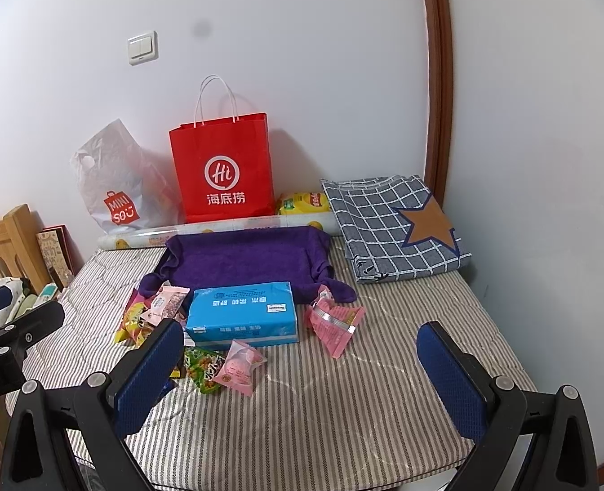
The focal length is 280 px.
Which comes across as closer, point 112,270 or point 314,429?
point 314,429

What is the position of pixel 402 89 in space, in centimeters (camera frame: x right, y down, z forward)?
(27.6, -42.7, 63.6)

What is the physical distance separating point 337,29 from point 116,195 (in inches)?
27.52

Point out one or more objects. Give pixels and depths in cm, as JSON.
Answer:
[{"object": "box", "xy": [243, 317], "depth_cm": 36.3}]

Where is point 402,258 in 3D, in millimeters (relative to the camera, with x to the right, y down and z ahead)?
(198, 26, 519)

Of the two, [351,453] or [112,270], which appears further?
[112,270]

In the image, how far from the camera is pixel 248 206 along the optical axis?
65.3 centimetres

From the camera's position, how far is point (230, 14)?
0.502 metres

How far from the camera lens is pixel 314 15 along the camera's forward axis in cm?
52.1

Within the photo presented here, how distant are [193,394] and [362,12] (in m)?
0.885

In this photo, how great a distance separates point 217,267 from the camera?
0.555 m

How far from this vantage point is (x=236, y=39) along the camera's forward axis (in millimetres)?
541

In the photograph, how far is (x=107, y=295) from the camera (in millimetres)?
480

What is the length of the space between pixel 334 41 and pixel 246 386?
758 mm

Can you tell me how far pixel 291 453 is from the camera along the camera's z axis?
0.250m

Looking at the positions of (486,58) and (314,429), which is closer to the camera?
(314,429)

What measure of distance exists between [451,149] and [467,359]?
75.1cm

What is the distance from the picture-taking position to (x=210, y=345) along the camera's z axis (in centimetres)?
36.9
